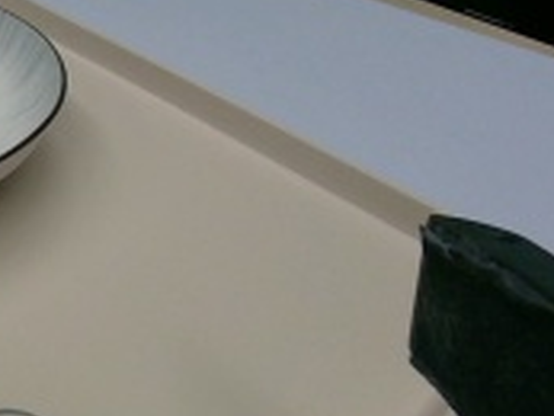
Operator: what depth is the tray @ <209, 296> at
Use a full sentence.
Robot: The tray @ <209, 296> is at a depth of 221 millimeters.
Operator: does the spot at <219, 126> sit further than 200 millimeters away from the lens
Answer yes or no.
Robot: yes
